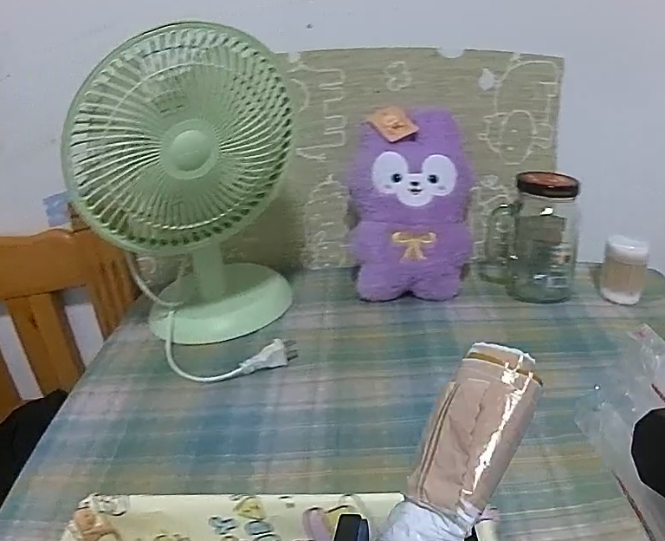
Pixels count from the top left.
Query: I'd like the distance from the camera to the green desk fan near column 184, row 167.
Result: 44.4 cm
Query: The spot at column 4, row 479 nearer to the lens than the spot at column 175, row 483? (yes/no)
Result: No
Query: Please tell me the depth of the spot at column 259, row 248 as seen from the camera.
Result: 70.5 cm
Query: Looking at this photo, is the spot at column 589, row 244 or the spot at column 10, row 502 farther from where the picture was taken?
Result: The spot at column 589, row 244
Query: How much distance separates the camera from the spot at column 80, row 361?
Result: 77.3 cm
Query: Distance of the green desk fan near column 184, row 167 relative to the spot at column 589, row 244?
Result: 53.1 cm
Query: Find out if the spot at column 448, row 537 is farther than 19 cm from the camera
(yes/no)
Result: No
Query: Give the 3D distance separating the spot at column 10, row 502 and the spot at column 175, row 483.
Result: 15.5 cm
